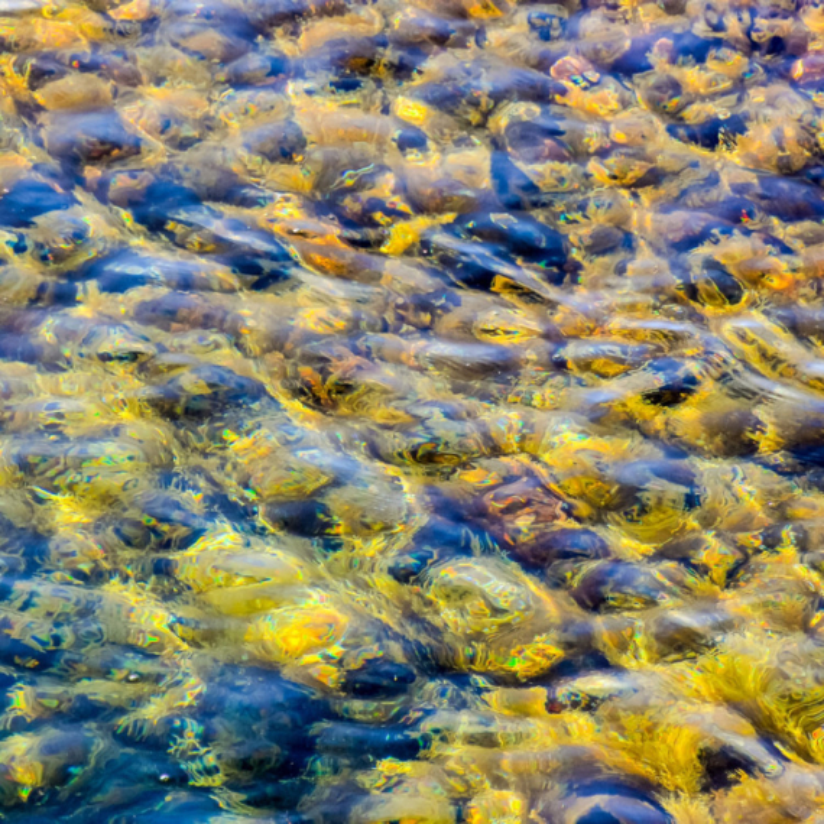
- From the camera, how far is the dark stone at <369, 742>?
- 201.5 centimetres
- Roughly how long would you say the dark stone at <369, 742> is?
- 15.0 centimetres
